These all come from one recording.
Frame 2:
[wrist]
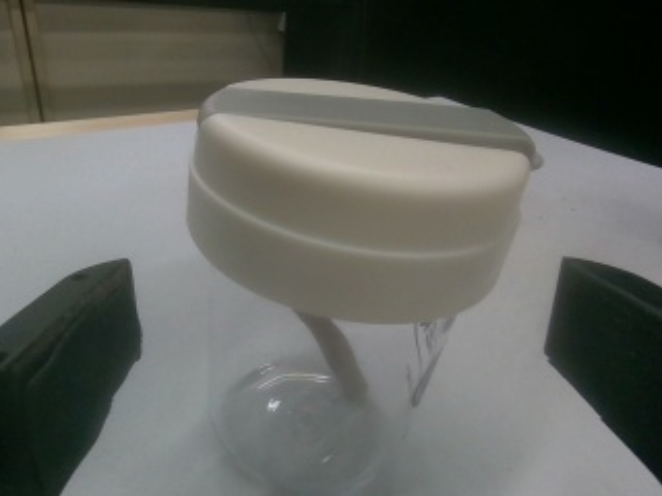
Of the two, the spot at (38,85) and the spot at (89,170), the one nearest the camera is the spot at (89,170).
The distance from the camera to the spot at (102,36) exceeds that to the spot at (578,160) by 75 cm.
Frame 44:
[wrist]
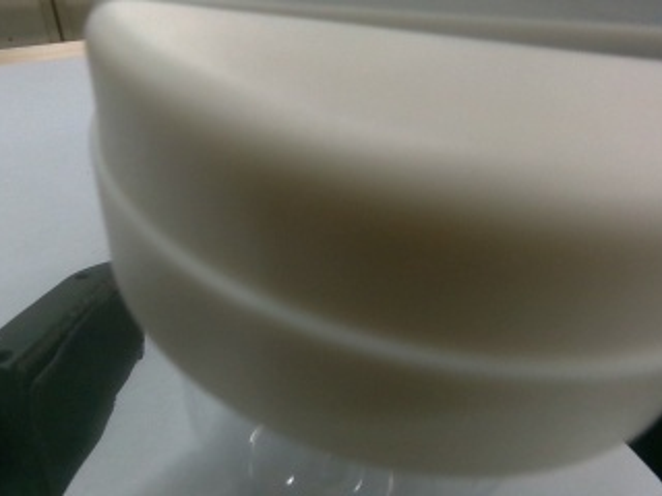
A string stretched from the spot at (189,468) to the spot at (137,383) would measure 3 cm.
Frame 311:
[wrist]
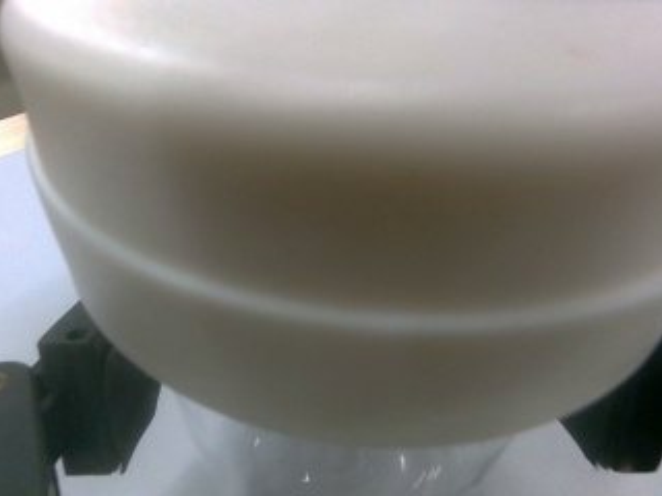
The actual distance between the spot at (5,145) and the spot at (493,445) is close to 33 cm.
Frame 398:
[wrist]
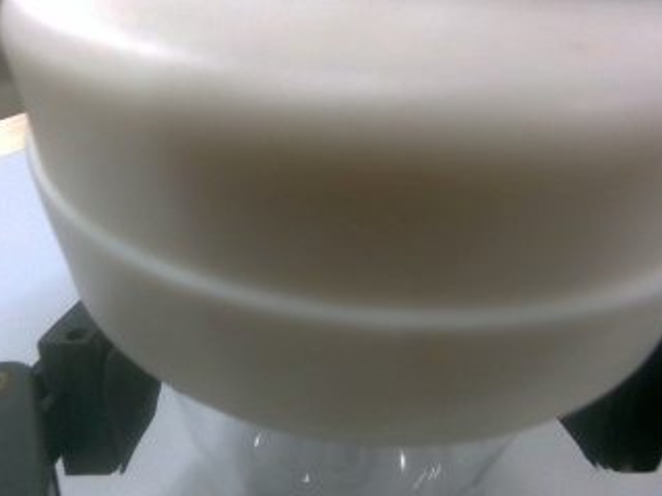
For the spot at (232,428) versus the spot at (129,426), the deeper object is the spot at (232,428).
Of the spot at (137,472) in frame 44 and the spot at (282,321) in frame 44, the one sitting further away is the spot at (137,472) in frame 44.
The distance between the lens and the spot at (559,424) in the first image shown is 20 cm.
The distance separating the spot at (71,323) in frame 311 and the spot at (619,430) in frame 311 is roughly 10 cm.
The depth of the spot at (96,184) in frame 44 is 21 cm.
